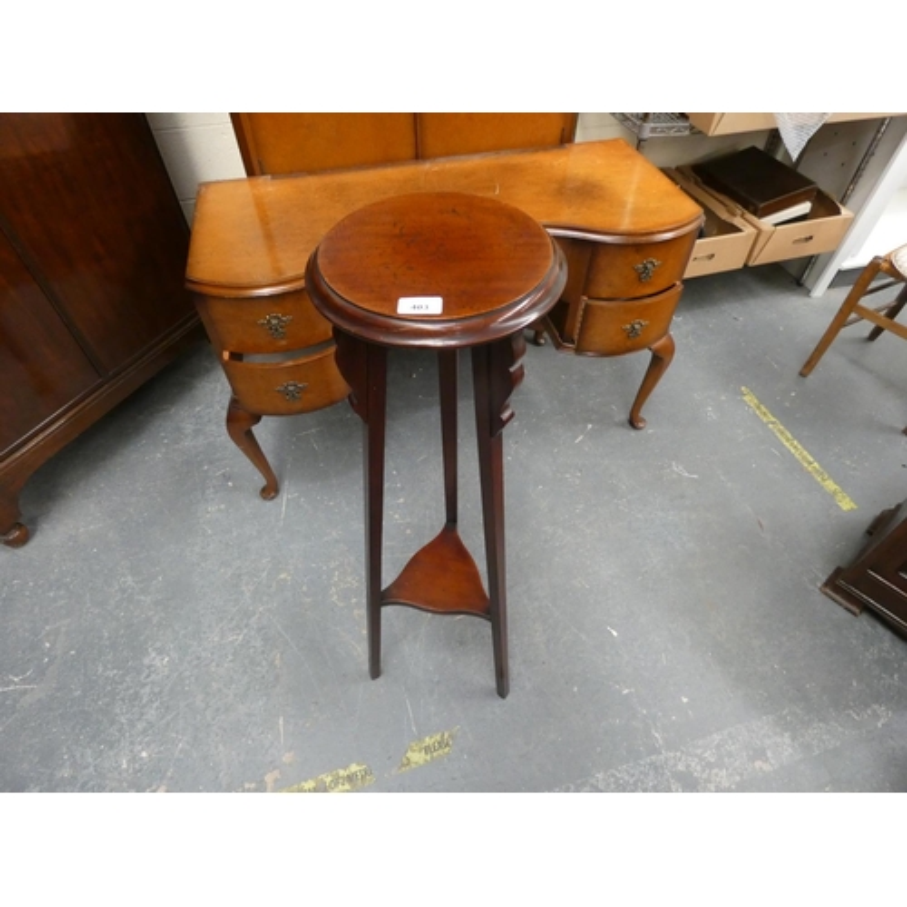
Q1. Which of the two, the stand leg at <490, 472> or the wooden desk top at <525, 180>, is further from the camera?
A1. The wooden desk top

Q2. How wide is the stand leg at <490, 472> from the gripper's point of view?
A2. 0.1 feet

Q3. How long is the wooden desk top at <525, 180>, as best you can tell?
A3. 4.0 feet

